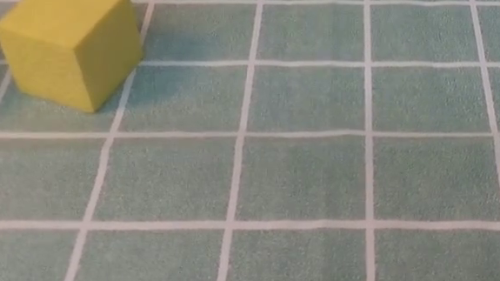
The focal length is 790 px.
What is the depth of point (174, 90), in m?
0.320
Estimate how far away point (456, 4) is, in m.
0.359
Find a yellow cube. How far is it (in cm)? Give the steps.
Position in the image: (68, 31)
Edge pixels: (0, 20), (139, 61)
Size in pixels = √((139 - 0)² + (61 - 20)²) = 145 px
Real size ≈ 5.4 cm
Distance = focal length × real size / size in pixels = 790 × 5.4 / 145 = 29.4 cm
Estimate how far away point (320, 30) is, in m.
0.346
